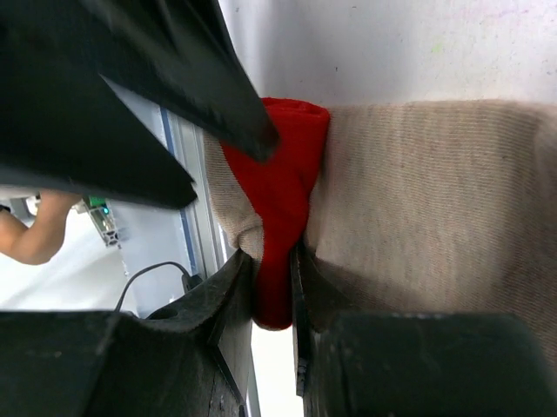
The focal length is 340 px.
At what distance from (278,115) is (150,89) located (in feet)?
0.15

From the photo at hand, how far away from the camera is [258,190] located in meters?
0.12

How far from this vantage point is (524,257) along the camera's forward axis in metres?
0.07

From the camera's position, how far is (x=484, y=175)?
0.08 metres

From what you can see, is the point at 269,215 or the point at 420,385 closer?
the point at 420,385

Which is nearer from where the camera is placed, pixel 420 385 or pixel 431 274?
pixel 420 385

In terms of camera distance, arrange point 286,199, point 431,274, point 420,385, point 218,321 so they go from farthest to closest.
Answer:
point 286,199 → point 431,274 → point 218,321 → point 420,385

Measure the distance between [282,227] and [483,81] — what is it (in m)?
0.07

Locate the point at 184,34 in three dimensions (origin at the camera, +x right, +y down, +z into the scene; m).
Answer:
(-0.024, -0.041, 0.080)

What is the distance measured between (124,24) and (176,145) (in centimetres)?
19.5

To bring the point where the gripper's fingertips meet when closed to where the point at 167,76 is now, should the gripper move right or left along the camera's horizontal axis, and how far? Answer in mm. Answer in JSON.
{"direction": "left", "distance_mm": 18}

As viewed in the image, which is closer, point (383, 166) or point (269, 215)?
point (383, 166)

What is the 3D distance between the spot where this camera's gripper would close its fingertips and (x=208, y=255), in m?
0.12

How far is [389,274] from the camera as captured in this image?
10.6cm

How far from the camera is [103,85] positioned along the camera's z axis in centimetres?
11.0

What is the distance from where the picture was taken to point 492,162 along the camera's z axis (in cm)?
7.4

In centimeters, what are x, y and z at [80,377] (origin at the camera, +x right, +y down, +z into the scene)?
(-1.8, 1.5, 3.0)

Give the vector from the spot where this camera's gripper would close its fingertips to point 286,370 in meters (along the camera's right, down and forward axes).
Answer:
(0.006, 0.081, 0.057)

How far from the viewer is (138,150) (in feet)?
0.36

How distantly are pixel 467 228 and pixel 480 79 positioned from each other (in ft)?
0.11

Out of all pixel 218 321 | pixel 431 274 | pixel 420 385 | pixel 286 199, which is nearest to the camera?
pixel 420 385

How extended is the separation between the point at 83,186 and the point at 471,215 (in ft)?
0.33

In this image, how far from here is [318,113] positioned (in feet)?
0.36

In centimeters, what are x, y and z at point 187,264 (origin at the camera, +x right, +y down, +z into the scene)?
(-8.7, 5.2, 30.4)

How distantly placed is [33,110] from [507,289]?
124 millimetres

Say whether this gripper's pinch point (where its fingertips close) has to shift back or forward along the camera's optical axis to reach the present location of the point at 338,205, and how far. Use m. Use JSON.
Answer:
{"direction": "back", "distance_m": 0.035}

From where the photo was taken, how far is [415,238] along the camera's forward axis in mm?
95
